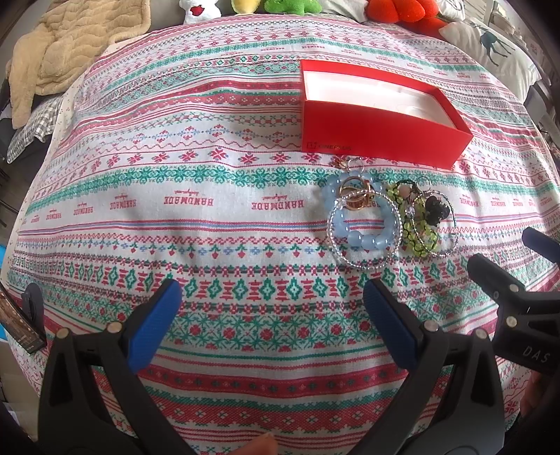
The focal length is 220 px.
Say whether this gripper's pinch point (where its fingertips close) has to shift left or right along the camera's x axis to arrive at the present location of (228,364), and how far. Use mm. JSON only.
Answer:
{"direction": "left", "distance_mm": 26}

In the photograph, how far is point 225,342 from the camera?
0.115 m

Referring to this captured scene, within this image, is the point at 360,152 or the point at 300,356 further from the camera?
the point at 360,152

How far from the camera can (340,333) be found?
120 millimetres

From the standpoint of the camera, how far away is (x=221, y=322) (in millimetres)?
121

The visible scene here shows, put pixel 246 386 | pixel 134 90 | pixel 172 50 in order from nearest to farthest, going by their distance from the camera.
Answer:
pixel 246 386, pixel 134 90, pixel 172 50

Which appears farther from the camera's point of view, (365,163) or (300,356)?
(365,163)

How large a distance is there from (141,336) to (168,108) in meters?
0.246

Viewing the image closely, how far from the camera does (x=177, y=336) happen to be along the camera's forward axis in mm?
116

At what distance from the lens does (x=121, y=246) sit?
15.1 cm

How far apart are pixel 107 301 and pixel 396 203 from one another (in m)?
0.258

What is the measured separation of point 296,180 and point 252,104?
0.124m

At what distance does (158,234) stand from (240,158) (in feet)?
0.326

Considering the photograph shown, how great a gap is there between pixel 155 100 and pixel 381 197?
0.296m

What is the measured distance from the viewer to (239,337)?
0.116m

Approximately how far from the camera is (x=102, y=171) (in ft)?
0.551

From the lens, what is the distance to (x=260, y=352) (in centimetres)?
11.3

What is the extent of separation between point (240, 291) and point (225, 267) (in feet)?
0.065

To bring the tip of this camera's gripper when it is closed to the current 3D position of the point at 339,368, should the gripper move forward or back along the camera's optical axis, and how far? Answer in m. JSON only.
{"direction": "back", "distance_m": 0.025}

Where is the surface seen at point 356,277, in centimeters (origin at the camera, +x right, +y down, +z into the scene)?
(6.0, 4.0, 14.1)

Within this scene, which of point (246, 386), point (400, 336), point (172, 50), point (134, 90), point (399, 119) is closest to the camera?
point (400, 336)

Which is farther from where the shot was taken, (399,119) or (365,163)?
(365,163)

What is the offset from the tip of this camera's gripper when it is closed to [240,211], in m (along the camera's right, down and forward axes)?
(-0.023, -0.042, 0.035)

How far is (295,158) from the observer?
18.9 cm

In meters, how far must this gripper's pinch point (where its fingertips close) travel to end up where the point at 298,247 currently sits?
0.034

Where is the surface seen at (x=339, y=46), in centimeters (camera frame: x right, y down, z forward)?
(12.6, -31.8, 28.2)

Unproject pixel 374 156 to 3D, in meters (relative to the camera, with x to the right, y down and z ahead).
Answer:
(0.101, -0.063, 0.186)
